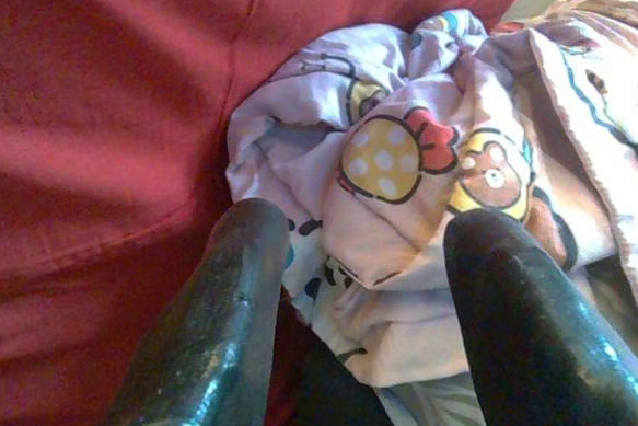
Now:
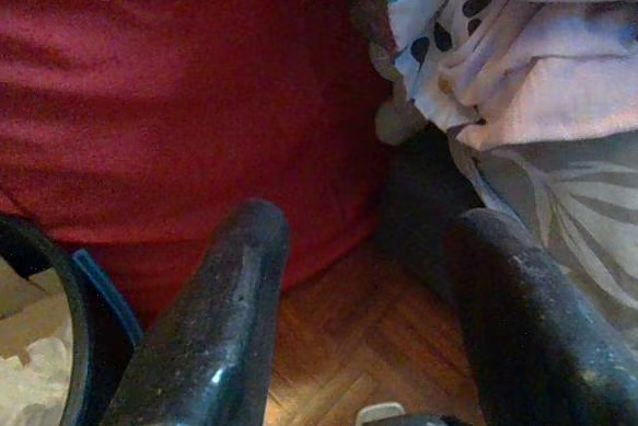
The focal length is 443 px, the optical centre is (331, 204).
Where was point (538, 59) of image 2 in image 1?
[391, 323]
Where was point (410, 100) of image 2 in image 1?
[309, 324]
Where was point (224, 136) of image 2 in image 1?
hidden
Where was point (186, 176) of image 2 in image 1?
[104, 402]
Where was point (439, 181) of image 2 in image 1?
[345, 378]
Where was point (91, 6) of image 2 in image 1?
[27, 296]
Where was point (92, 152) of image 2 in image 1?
[10, 401]
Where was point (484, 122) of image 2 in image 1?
[364, 351]
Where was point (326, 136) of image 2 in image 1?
hidden
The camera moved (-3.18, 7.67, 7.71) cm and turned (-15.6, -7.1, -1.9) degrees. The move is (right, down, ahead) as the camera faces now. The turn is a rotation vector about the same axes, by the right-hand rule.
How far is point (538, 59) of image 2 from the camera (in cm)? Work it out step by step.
In image 1: (391, 323)
Lens distortion: small
With the camera's turn undone = (391, 323) rotated by (15.6, 7.1, 1.9) degrees = (443, 204)
Shift in y = 204 - 59 = 145 px
Pixels from centre = 204 - 204 = 0 px
Depth = (focal length · move down - pixels from centre · move ahead) / shift = (443 · 7.67 - 0 · 7.71) / 145 = (3397.81 - 0) / 145 = 3397.81 / 145 = 23.4 cm
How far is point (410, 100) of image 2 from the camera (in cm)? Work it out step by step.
In image 1: (309, 324)
Lens distortion: small
With the camera's turn undone = (309, 324) rotated by (15.6, 7.1, 1.9) degrees = (362, 201)
Shift in y = 201 - 100 = 101 px
Pixels from centre = 201 - 204 = -3 px
Depth = (focal length · move down - pixels from centre · move ahead) / shift = (443 · 7.67 - (-3) · 7.71) / 101 = (3397.81 - (-23.13)) / 101 = 3420.94 / 101 = 33.9 cm
